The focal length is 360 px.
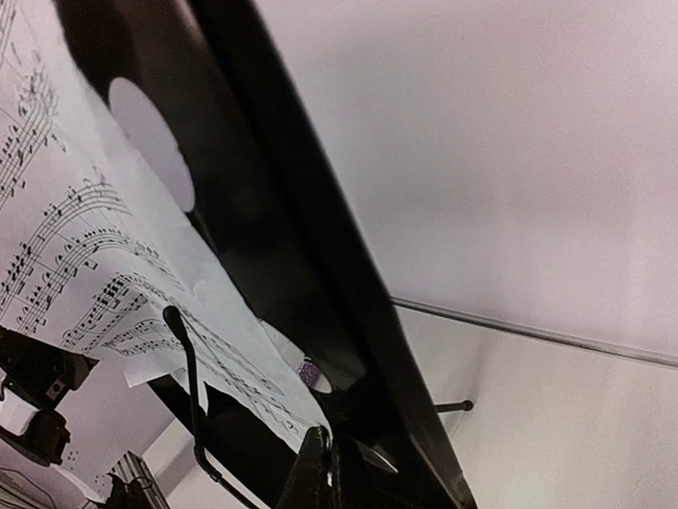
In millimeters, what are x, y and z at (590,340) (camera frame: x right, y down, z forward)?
(462, 153, 525)

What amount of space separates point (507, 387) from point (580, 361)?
13.7cm

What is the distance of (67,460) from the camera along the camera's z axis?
453 mm

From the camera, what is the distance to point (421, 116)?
47.8cm

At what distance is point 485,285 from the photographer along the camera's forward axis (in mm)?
633

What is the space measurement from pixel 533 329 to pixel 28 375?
2.421 feet

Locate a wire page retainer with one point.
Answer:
(191, 391)

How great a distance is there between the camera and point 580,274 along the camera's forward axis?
1.534 ft

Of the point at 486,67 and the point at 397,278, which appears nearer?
the point at 486,67

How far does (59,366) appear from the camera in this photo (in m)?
0.20

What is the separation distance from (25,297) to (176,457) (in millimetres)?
835

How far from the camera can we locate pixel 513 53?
0.33 metres

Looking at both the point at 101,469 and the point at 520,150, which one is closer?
the point at 520,150

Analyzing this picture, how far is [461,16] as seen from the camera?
1.107ft

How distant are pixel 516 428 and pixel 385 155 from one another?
0.49 meters

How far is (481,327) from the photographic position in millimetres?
674

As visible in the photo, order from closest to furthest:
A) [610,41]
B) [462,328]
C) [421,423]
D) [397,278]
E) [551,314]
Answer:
[421,423] < [610,41] < [551,314] < [462,328] < [397,278]

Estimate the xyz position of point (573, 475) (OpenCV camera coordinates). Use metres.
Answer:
(0.350, 0.318, 0.378)
